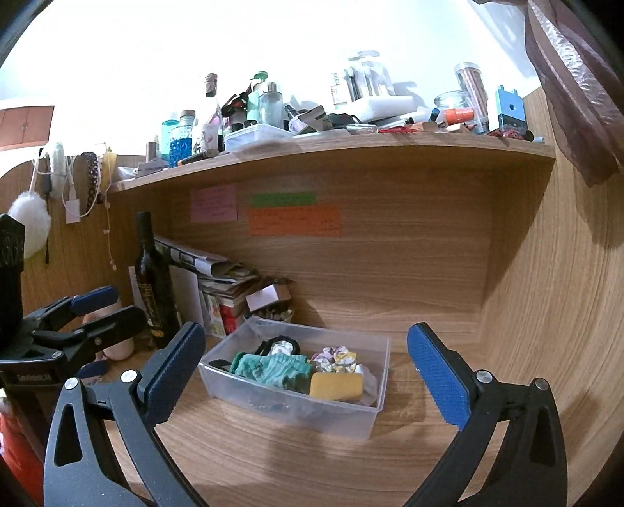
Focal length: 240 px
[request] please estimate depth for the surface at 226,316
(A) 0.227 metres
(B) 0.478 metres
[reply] (B)
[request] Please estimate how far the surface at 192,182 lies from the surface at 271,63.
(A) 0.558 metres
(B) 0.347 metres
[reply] (B)
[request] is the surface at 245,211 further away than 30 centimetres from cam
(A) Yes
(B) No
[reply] (A)
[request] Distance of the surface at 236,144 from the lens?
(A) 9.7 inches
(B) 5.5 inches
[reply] (A)
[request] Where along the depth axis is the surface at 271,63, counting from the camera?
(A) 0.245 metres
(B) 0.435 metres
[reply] (B)
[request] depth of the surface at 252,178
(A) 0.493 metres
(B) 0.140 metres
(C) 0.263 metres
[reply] (A)
